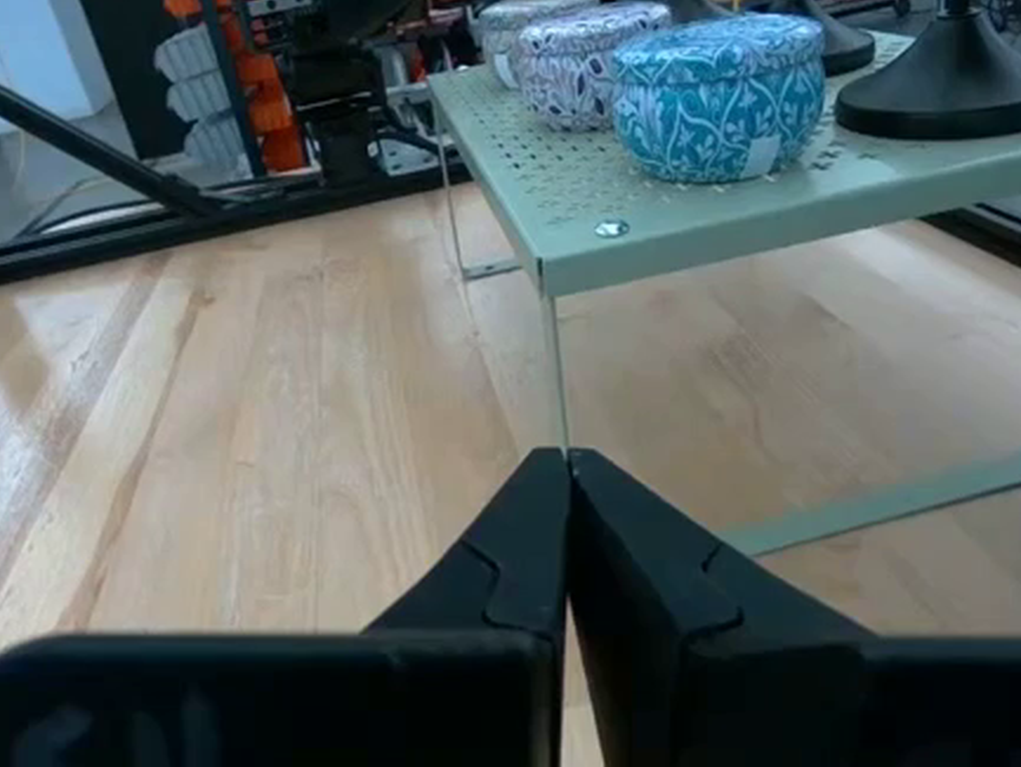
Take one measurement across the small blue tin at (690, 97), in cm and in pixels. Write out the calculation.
Actual size: about 5.7 cm
Edges: (618, 97), (821, 97)
Size in the image = 821 - 618 = 203 px
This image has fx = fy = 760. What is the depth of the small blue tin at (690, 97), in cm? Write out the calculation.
Distance = focal length * actual size / size in the image = 760 * 5.7 / 203 = 21.3 cm
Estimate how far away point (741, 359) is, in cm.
38.6
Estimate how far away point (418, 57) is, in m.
2.242
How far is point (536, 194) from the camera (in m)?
0.243
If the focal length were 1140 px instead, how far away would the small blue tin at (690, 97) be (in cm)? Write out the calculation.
Distance = focal length * actual size / size in the image = 1140 * 5.7 / 203 = 32.0 cm
